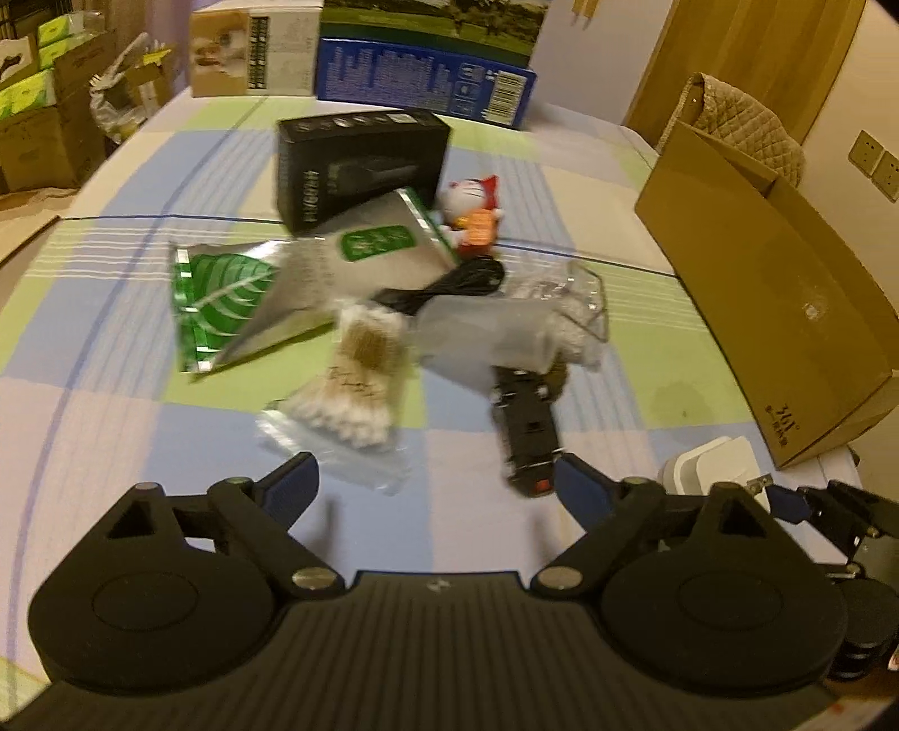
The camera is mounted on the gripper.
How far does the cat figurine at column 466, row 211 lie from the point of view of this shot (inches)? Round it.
~12 in
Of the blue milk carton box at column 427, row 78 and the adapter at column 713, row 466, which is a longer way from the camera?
the blue milk carton box
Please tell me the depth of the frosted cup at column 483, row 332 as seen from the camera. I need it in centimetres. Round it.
~23 cm
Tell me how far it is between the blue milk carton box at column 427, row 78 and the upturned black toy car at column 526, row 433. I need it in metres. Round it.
~0.47 m
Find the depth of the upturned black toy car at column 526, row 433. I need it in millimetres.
~210 mm
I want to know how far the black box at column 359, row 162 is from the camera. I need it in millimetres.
~277 mm
